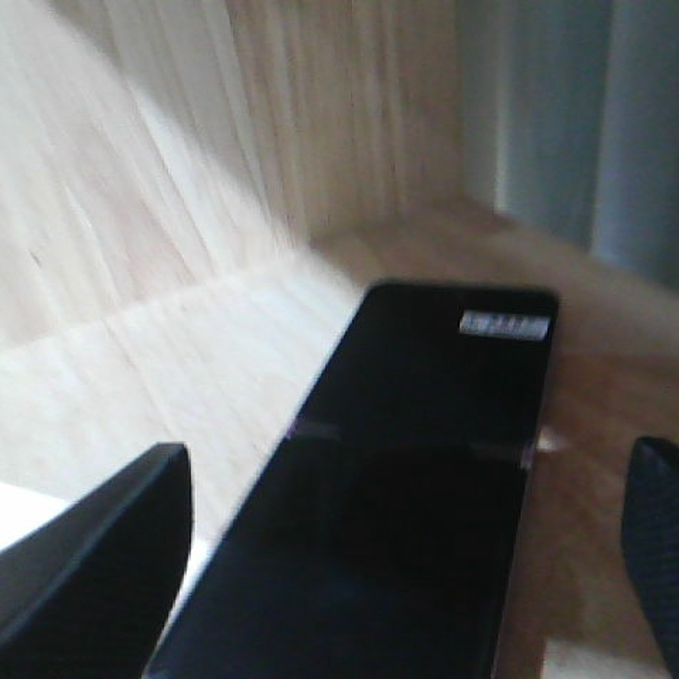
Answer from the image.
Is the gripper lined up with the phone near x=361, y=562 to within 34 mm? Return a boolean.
false
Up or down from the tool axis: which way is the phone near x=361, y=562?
down
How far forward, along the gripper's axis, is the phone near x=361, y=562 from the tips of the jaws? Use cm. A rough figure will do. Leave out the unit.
5
